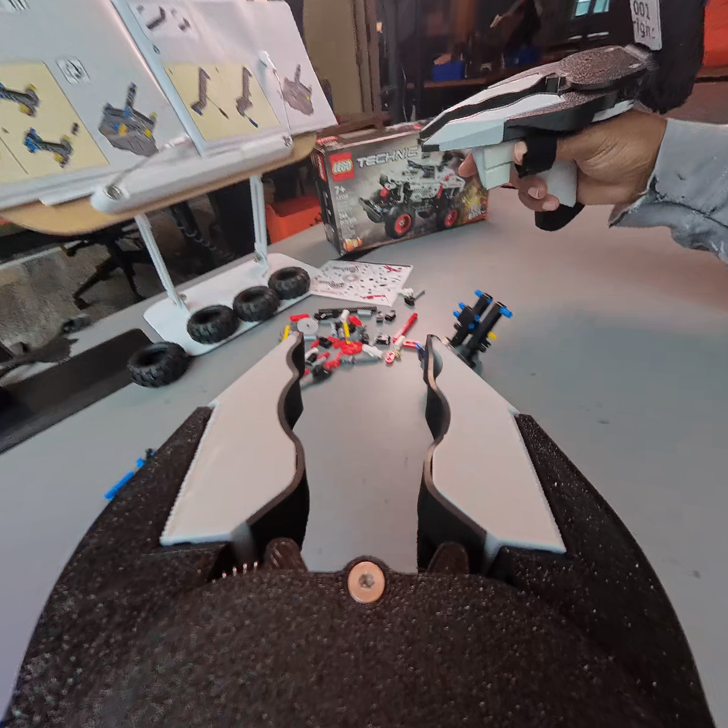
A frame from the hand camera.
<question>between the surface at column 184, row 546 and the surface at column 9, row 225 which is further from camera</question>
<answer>The surface at column 9, row 225</answer>
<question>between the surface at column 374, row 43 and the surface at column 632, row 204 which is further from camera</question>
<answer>The surface at column 374, row 43</answer>
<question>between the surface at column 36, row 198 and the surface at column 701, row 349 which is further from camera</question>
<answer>The surface at column 701, row 349</answer>
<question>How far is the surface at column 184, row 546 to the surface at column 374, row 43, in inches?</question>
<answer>Approx. 213.1 in</answer>
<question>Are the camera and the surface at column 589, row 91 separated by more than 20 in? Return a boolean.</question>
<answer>False</answer>
